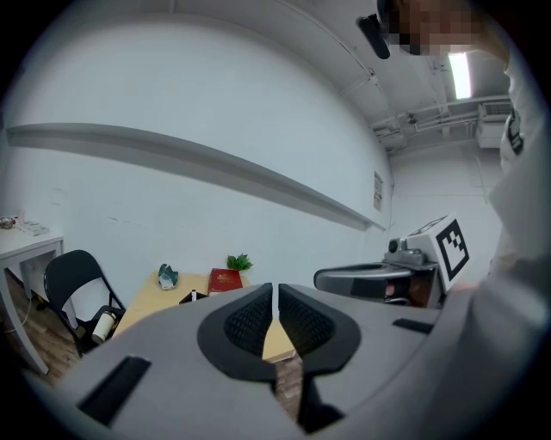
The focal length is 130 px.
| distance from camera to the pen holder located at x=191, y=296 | 0.376 metres |
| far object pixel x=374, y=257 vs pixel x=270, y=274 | pixel x=374, y=257 |
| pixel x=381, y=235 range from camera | 1.989 metres |
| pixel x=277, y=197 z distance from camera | 1.001 metres |
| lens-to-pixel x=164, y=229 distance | 0.636 metres |
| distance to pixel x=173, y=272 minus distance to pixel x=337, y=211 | -0.815 metres |
